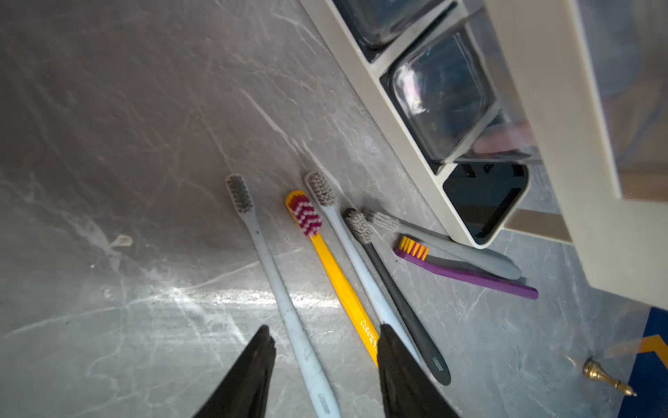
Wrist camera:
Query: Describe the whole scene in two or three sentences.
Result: Six toothbrushes in pale blue, yellow, dark grey, grey and purple are spread on a grey, marble-patterned surface. A white unit with clear compartments stands at the upper right, and a small brass-coloured object lies near the lower right corner. Two black gripper fingers reach in from the bottom.
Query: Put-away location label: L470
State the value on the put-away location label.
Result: The put-away location label is L470.
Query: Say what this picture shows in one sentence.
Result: Several toothbrushes lie on a grey marbled surface beside a white holder with clear containers, with dark gripper fingers at the bottom edge.
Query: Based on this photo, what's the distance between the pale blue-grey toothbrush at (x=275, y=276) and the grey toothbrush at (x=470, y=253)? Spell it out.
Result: Sixteen centimetres
